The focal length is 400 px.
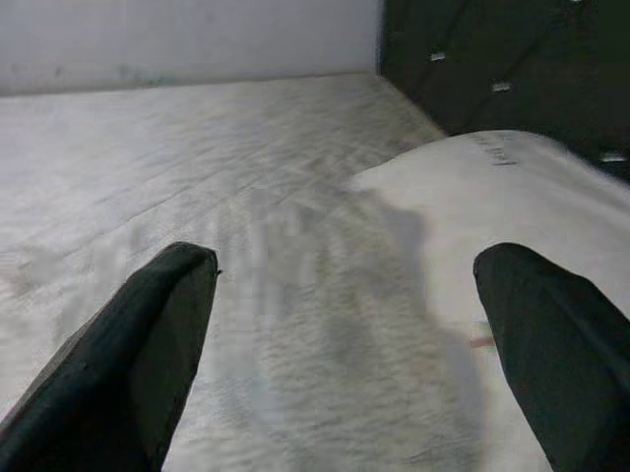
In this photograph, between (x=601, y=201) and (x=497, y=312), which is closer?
(x=497, y=312)

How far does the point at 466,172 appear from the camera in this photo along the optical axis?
0.571 meters

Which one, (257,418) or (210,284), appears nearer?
(210,284)

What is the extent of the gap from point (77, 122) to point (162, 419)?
122.4 cm

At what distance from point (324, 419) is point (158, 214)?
1.615 ft

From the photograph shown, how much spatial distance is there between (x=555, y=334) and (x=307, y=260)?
59.2 cm

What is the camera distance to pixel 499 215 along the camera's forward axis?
0.494 meters

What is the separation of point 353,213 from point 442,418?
15.75 inches

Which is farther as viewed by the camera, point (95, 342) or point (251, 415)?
point (251, 415)

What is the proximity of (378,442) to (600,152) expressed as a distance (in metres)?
0.520

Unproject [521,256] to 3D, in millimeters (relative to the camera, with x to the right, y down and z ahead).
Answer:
(46, 5, 90)

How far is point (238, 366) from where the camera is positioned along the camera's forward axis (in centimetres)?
50.6

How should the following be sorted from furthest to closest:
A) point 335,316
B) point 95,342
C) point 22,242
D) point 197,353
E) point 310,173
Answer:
point 310,173 > point 22,242 > point 335,316 > point 197,353 > point 95,342

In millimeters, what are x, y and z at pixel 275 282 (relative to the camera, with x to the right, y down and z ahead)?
(-61, 78, 620)

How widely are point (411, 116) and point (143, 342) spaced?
1.123 meters

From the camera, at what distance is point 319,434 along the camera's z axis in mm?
441

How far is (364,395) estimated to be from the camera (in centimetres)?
47.8

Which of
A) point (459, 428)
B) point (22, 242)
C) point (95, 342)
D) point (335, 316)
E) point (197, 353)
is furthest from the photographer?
point (22, 242)

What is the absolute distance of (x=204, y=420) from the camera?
0.452 m

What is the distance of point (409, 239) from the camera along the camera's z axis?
1.898 feet

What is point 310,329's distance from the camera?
1.814 feet

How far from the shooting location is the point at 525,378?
0.275 ft

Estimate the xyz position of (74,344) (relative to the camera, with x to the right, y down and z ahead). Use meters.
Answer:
(-0.036, 0.017, 0.061)
